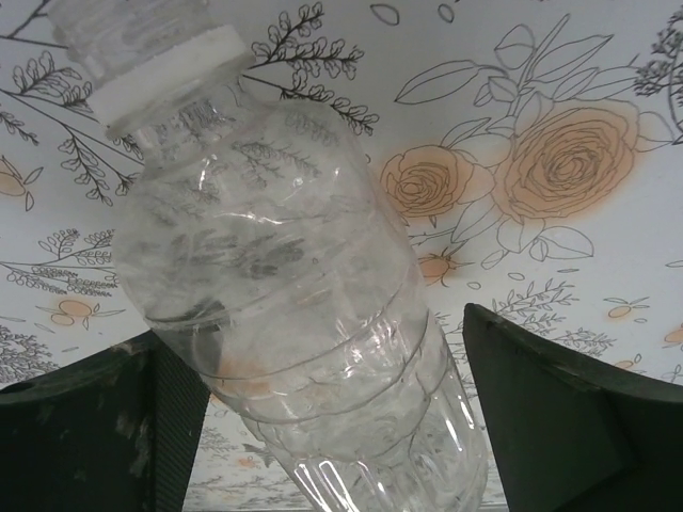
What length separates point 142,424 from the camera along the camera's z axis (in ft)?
0.296

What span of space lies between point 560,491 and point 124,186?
133 mm

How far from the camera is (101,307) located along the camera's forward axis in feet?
0.534

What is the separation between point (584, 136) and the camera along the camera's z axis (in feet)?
0.372

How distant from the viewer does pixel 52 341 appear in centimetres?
17.9

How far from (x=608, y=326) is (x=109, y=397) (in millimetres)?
193

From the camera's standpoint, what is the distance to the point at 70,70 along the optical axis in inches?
3.83

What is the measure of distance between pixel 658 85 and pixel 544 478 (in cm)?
9.9

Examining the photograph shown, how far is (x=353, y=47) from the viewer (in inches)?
3.75

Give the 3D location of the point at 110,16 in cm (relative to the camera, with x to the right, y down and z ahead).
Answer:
(-4.9, -5.2, 8.9)

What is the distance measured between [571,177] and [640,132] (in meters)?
0.020

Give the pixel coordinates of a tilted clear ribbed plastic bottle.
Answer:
(288, 267)

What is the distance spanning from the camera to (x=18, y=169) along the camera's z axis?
11.6cm

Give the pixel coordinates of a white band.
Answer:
(171,69)

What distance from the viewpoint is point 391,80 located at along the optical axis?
0.101 metres

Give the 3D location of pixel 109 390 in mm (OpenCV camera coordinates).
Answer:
(-43, 25, 78)

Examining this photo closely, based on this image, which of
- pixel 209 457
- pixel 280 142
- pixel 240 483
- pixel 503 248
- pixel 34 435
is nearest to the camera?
pixel 34 435

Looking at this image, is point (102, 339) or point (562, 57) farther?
point (102, 339)

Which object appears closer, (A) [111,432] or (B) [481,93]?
(A) [111,432]
